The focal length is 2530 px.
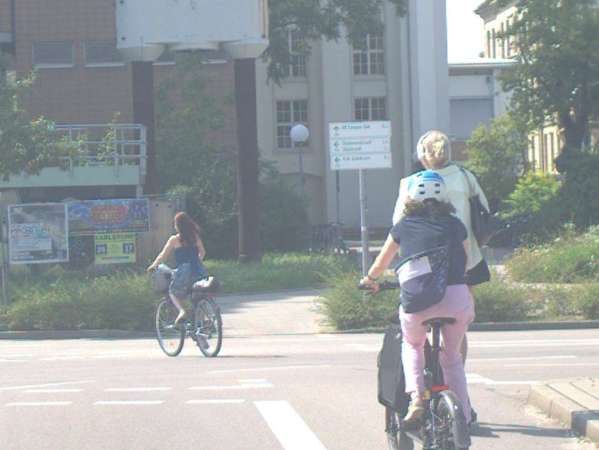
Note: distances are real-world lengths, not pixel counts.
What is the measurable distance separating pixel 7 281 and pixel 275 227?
16969 mm

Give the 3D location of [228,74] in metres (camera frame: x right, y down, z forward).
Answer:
(-1.92, -4.02, 67.83)

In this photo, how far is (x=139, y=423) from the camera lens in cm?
1734

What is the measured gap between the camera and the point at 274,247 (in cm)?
5918

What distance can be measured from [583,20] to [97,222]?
2917cm

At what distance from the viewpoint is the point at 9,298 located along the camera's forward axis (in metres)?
42.6

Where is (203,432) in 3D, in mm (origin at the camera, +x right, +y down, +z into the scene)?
(-625, 1346, 16531)

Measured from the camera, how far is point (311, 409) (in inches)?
713

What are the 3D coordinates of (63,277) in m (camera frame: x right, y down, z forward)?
(-4.83, 1.07, 51.65)

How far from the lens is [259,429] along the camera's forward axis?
16806 mm

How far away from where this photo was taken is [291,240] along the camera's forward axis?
65.3 meters

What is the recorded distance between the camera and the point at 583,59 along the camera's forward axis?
7780cm

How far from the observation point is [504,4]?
80306 mm

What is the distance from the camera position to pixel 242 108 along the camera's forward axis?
67.9 metres
